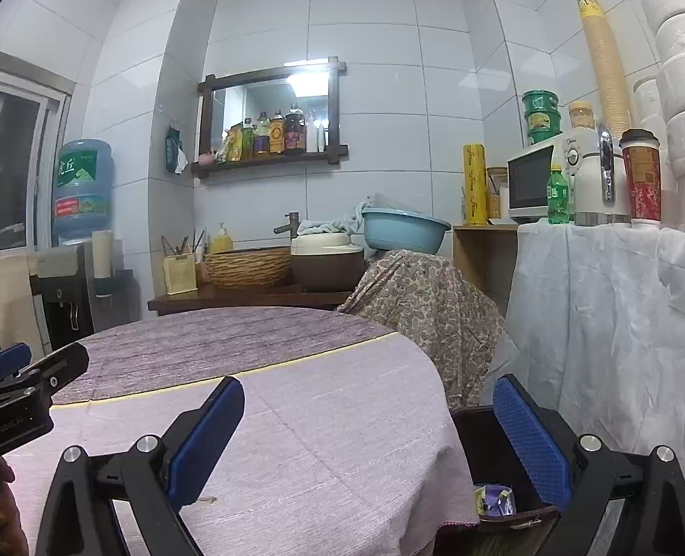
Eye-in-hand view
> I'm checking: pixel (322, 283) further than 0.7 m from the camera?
yes
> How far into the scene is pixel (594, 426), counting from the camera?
about 0.36 m
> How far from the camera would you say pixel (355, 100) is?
about 1.32 m
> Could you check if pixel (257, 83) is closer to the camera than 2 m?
yes
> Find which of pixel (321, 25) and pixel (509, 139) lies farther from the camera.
pixel (321, 25)
